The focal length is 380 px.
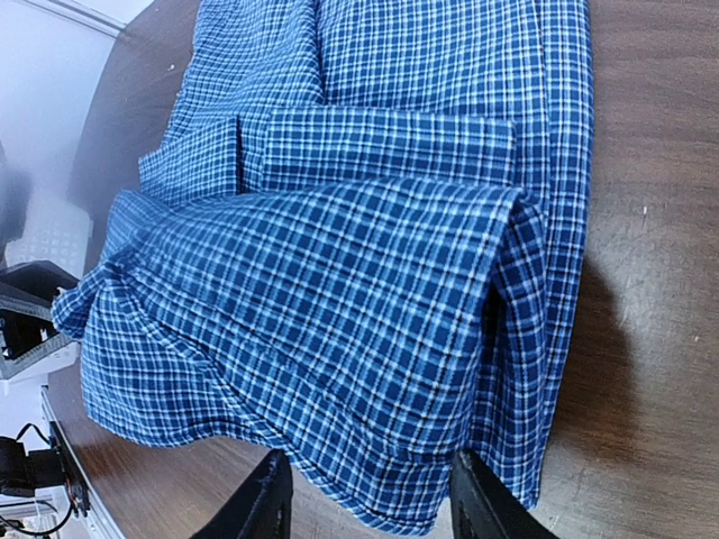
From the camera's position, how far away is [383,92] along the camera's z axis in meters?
0.159

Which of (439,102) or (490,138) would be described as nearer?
(490,138)

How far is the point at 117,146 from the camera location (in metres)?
0.370

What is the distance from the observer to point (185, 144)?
0.210 m

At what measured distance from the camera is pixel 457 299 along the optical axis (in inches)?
3.28

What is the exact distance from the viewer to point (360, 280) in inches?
3.87

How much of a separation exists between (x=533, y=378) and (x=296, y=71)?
16.8cm

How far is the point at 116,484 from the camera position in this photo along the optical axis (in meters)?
0.311

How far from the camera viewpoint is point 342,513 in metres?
0.158

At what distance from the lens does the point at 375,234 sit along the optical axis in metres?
0.099

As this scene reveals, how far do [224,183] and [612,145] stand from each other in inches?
7.08

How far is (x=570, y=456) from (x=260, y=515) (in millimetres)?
106

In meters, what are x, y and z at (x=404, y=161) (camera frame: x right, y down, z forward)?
(0.014, -0.038, 0.134)

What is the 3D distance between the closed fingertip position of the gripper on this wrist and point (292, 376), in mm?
34

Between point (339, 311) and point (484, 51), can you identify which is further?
point (484, 51)

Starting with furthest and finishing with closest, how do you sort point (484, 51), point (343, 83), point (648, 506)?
point (343, 83) > point (484, 51) > point (648, 506)

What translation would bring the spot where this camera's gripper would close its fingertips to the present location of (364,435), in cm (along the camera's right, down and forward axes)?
(-0.2, -1.0, 0.2)

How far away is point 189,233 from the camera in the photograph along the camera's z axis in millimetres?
119

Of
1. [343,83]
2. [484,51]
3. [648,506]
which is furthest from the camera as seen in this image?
[343,83]

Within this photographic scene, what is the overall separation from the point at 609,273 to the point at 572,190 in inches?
1.23

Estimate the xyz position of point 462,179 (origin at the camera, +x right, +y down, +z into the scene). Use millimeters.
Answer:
(33, -30, 125)

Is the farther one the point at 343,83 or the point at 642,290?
the point at 343,83

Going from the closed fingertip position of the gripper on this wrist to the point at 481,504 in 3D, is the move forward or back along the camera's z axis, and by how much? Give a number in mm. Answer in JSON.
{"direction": "back", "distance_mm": 25}

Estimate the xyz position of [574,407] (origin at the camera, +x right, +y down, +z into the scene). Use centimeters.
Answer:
(7.3, 4.9, 11.3)

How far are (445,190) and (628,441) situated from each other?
107mm

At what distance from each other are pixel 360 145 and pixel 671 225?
11.8 cm

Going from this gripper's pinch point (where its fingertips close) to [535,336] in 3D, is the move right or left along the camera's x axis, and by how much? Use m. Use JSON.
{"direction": "right", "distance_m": 0.043}
